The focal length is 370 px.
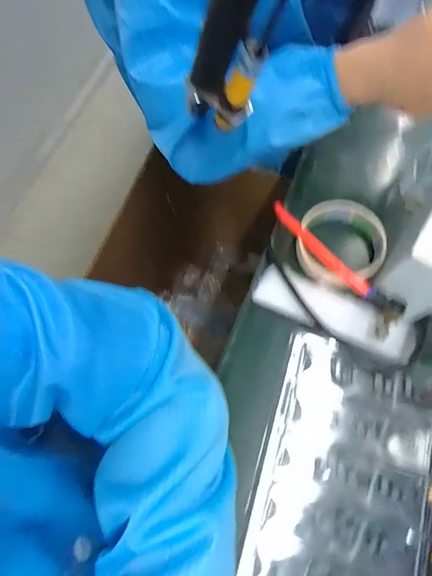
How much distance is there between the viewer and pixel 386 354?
344 mm

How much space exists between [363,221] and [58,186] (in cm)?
131.4

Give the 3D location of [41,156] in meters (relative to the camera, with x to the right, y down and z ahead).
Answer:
(-0.641, -0.484, 1.375)

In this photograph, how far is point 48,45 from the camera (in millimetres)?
932

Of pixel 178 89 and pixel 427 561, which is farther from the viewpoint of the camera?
pixel 178 89

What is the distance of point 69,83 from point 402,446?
1.294 m

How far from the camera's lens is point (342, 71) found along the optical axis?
1.142 feet

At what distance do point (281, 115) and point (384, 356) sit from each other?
247 millimetres

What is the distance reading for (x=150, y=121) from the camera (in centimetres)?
43.9

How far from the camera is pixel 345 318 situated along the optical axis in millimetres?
359

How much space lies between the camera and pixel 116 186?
4.793 ft

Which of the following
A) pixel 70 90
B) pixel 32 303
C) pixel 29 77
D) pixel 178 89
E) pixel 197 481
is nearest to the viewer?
pixel 32 303

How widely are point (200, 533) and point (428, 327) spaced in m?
0.247

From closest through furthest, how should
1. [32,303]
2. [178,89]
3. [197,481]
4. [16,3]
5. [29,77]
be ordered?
[32,303] → [197,481] → [178,89] → [16,3] → [29,77]

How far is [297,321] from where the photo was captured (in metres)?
0.368

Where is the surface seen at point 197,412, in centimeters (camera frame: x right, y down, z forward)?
(-1.4, 9.4, 28.1)

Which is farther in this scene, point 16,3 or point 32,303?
point 16,3

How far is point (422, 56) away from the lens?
30.2cm

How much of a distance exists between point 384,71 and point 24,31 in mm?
884

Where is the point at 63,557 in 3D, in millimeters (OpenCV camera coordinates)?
(-122, 215, 298)

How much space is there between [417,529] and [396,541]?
0.75 inches

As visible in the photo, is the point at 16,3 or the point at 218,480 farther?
the point at 16,3

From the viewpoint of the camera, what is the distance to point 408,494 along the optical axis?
0.308m
